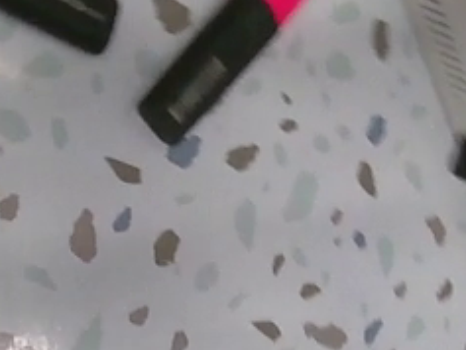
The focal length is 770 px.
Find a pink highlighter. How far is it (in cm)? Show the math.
Pixel: (258, 10)
Edges: (206, 24), (251, 63)
Size in the image = sqrt((251 - 206)**2 + (63 - 24)**2) = 60 px
Real size ~ 2.5 cm
Depth = focal length * real size / size in the image = 770 * 2.5 / 60 = 32.1 cm
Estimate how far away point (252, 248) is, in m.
0.35
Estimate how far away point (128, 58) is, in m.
0.31
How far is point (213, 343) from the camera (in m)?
0.34
